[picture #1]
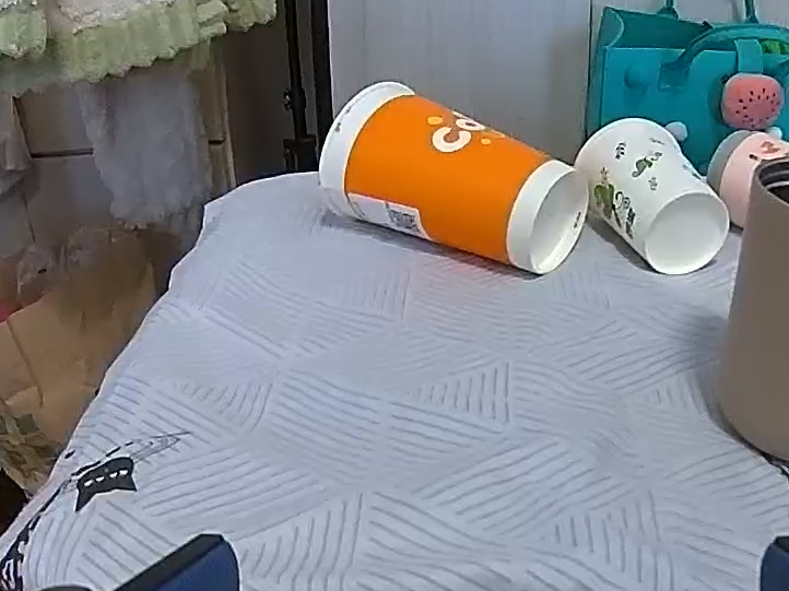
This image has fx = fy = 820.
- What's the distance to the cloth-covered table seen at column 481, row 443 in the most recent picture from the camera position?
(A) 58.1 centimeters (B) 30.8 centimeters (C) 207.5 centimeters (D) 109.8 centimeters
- (B) 30.8 centimeters
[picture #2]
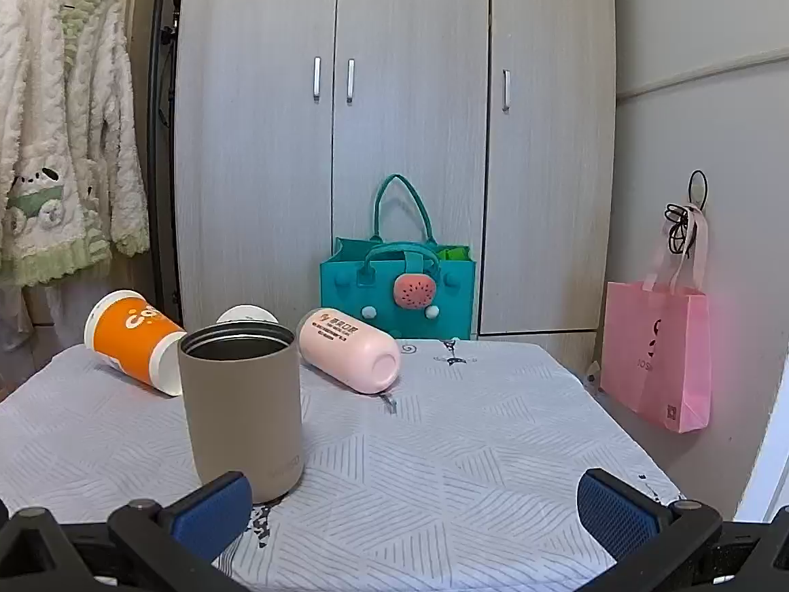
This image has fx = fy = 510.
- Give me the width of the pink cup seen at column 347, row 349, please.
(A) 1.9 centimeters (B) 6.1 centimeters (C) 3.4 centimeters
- (B) 6.1 centimeters
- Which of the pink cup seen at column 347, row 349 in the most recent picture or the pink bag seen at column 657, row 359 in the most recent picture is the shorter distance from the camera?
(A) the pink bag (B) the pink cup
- (B) the pink cup
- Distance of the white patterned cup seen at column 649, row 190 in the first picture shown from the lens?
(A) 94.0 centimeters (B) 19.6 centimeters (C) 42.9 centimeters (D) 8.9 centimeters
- (C) 42.9 centimeters
